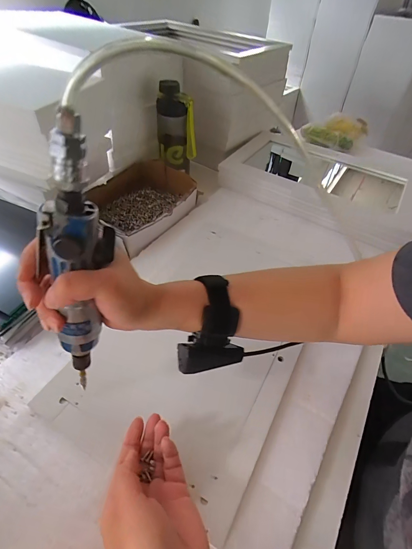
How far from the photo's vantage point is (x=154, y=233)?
57.0 centimetres

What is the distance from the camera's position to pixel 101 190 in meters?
0.664

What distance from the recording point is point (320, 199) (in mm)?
657

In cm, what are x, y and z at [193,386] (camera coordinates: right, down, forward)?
(-1.5, 13.8, 37.6)

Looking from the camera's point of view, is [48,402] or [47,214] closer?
[47,214]

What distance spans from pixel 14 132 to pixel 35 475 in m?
0.459

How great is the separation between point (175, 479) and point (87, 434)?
0.122 m

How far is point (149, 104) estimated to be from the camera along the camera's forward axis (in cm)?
67.4

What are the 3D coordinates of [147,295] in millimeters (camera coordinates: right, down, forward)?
(-52, 19, 268)

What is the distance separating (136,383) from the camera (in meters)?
0.371

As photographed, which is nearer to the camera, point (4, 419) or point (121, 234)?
point (4, 419)

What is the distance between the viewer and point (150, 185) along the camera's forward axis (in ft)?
2.375

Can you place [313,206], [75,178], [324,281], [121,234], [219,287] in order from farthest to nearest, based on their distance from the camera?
1. [313,206]
2. [121,234]
3. [324,281]
4. [219,287]
5. [75,178]

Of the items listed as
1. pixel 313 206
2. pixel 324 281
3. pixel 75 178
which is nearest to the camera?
pixel 75 178

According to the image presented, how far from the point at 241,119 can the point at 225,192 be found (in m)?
0.381

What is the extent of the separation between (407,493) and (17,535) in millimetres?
358

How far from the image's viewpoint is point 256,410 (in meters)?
0.373

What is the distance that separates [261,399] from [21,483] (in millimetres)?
275

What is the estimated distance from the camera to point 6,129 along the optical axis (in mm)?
463

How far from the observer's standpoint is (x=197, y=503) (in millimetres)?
303

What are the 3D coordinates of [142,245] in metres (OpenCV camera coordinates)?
(-0.117, -0.054, 0.561)

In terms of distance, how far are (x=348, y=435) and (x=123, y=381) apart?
0.948 feet

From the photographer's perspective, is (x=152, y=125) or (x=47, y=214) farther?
(x=152, y=125)
